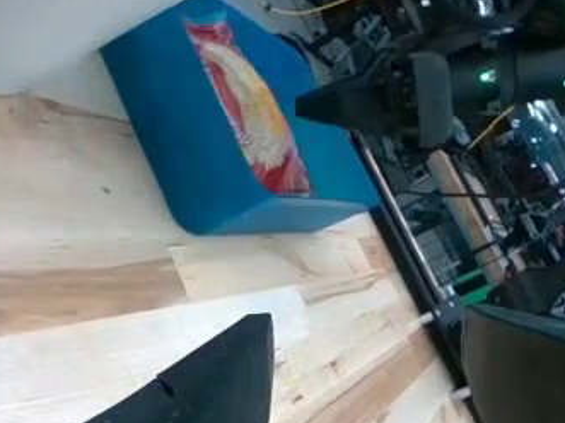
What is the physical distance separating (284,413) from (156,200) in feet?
0.52

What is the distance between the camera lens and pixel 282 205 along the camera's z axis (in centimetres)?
36.1

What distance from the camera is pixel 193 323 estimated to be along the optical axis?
320 millimetres

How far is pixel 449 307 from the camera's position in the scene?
714mm

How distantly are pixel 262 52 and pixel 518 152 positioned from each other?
2897mm

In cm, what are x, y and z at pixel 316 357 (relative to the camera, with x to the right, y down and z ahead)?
(2.7, 11.3, 42.0)

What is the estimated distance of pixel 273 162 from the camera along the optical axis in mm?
416

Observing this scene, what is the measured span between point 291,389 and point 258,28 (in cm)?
29.1

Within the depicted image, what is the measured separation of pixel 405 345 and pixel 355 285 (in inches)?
3.94

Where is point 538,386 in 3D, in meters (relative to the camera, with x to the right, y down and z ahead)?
(0.035, 0.024, 0.073)

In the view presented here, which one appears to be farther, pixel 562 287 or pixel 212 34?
pixel 562 287

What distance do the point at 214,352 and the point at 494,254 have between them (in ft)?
5.49

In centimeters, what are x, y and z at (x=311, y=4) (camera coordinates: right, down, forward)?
(16.3, -112.2, 304.5)

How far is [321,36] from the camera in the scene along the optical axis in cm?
289.2

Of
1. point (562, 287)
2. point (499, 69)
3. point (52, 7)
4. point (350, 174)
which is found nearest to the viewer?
point (52, 7)

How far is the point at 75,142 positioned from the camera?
316mm

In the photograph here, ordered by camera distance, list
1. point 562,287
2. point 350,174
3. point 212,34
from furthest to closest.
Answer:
point 562,287
point 350,174
point 212,34

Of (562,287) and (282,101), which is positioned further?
(562,287)

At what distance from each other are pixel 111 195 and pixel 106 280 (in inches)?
2.29

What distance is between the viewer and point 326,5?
2900 millimetres

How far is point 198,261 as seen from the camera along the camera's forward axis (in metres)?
0.35

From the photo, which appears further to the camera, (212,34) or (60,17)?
(212,34)

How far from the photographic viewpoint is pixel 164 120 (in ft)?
1.18
